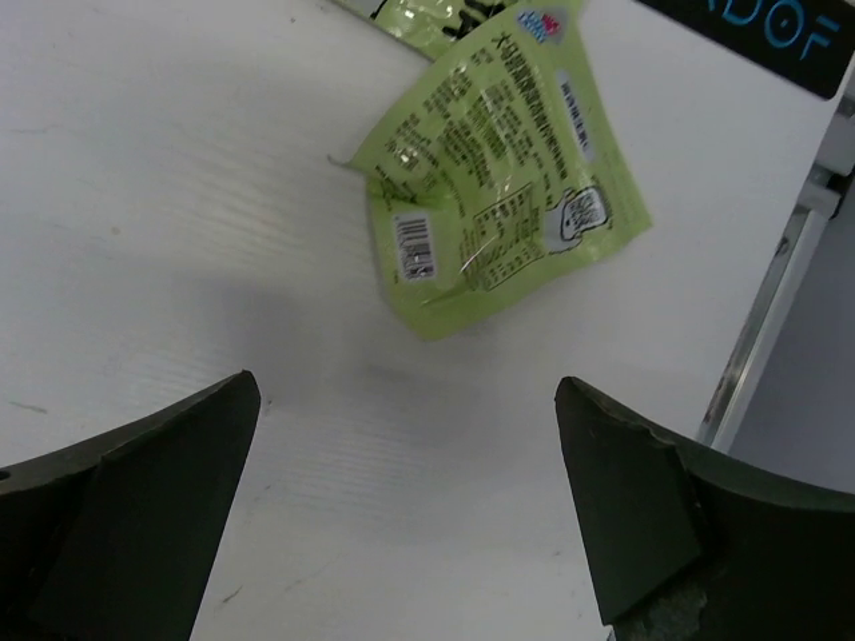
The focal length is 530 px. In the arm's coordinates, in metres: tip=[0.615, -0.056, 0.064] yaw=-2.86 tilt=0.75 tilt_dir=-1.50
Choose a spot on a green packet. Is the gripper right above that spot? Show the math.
Green packet: at (502, 190)
Spot straight below the gripper: (389, 357)
Error right in the image ≈ 0.034 m
Error up in the image ≈ 0.058 m
Image right, in the arm's axes = (cos(yaw), sin(yaw)) = (cos(-2.86), sin(-2.86)) = (-0.961, -0.278)
Image up, in the arm's axes = (-sin(yaw), cos(yaw)) = (0.278, -0.961)
Move = error right × image right + error up × image up = 0.034 × (-0.961, -0.278) + 0.058 × (0.278, -0.961) = (-0.017, -0.065) m
Goal = tip + move = (0.615, -0.056) + (-0.017, -0.065) = (0.598, -0.121) m
Length of the move = √((-0.017)² + (-0.065)²) = 0.067 m
Lined up (within 0.02 m)? 0.067 ≥ 0.02, so no
